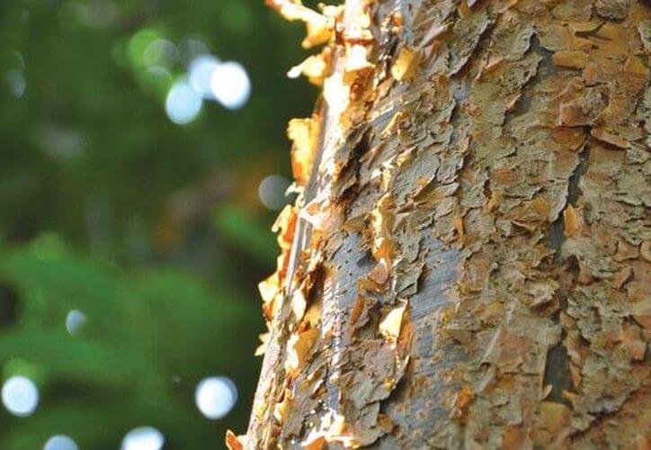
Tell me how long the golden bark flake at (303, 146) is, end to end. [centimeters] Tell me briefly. I'd say 4.5 centimetres.
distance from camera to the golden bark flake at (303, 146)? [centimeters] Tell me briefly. The golden bark flake at (303, 146) sits about 105.7 centimetres away.
